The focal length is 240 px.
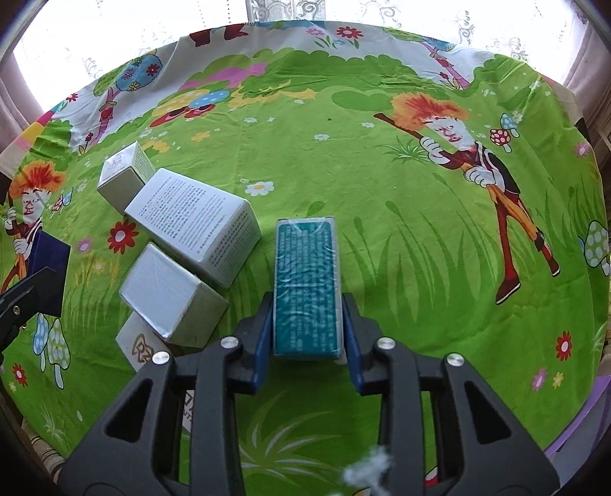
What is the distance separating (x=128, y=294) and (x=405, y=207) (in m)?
0.179

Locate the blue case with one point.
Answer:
(52, 253)

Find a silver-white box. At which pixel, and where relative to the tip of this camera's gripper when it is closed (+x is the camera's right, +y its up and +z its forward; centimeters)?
[168,294], offset (-6.4, 1.1, -3.9)

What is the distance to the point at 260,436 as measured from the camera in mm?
91

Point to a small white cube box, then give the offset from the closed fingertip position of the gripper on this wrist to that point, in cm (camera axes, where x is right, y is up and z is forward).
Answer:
(124,174), offset (-14.0, 8.4, 0.3)

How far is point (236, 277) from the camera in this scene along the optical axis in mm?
134

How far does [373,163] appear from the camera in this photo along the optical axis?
0.580 feet

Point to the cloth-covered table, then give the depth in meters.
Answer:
(382, 183), 0.167 meters

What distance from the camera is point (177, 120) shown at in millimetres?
226

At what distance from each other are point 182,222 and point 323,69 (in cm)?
28.3

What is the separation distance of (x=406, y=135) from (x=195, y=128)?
0.713ft

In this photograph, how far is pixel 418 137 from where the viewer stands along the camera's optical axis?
197mm

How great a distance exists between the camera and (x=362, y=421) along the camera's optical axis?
95mm

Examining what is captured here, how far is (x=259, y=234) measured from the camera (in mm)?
141

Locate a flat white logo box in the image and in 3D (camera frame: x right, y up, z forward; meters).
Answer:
(139,347), at (-0.097, -0.064, 0.098)

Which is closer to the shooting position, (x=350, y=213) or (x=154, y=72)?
(x=350, y=213)

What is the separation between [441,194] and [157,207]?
7.84 inches

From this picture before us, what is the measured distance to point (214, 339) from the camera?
0.117 meters

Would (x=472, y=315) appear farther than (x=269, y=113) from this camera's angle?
No

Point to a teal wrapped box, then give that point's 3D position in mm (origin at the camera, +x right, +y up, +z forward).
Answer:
(306,267), at (-1, -14, 107)

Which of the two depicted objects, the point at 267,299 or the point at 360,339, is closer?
the point at 360,339

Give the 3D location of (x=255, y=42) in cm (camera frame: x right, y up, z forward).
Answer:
(-8.8, 32.1, 28.0)

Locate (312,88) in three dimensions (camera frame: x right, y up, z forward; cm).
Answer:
(0.4, 17.6, 24.0)
